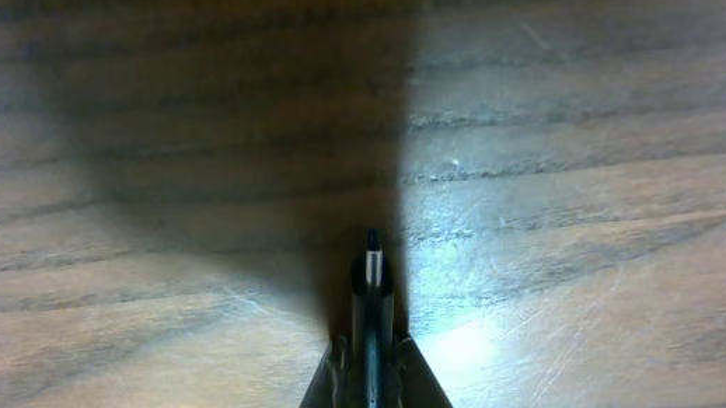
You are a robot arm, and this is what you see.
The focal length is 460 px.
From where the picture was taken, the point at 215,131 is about 2.4 inches away.
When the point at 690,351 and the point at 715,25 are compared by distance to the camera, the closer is the point at 715,25.
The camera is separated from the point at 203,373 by 3.9 inches.
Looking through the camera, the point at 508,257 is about 3.1 inches away.
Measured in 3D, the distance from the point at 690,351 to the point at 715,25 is 3.2 inches.
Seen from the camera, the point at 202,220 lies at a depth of 2.8 inches.
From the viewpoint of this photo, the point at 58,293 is 3.1 inches away.
